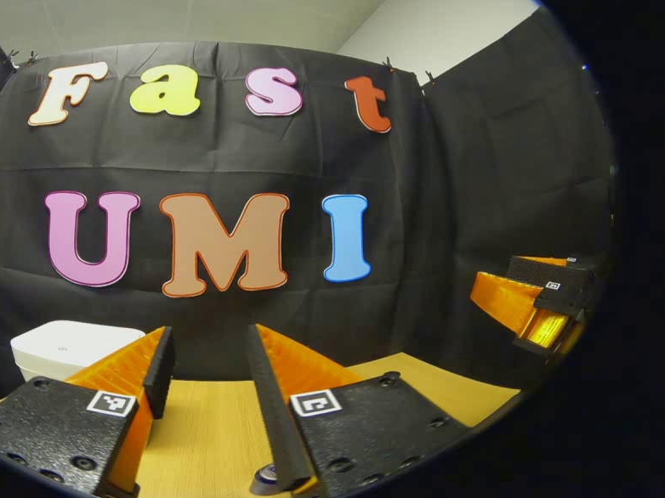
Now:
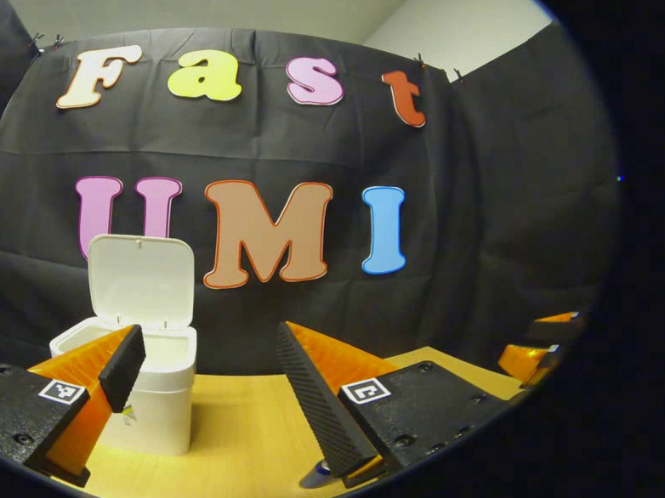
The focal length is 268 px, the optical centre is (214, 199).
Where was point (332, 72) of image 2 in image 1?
[291, 82]
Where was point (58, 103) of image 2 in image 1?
[29, 120]
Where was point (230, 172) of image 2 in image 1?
[187, 186]
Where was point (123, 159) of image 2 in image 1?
[87, 174]
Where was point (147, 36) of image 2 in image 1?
[114, 53]
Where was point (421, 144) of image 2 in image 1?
[386, 149]
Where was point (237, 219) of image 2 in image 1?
[192, 232]
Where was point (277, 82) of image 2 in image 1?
[236, 94]
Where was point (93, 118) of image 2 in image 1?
[60, 135]
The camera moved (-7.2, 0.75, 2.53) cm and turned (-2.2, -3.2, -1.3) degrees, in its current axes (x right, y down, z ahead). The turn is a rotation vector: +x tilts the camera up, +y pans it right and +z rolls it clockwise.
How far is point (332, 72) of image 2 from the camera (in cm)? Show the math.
In image 1: (291, 82)
Lens distortion: too large to triangulate
Depth ≈ 72.2 cm
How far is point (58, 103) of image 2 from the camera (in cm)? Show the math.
In image 1: (29, 120)
Lens distortion: too large to triangulate
Depth ≈ 73.4 cm
